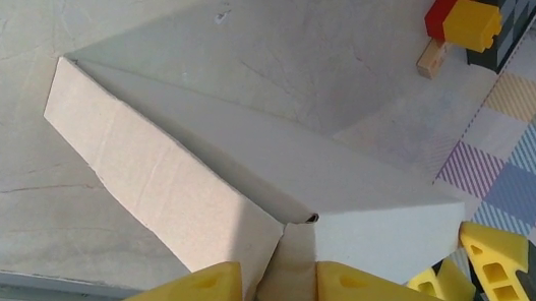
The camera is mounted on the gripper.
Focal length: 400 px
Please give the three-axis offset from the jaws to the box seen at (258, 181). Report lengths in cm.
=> 0.5 to the left, then 1.2 up, then 2.5 forward
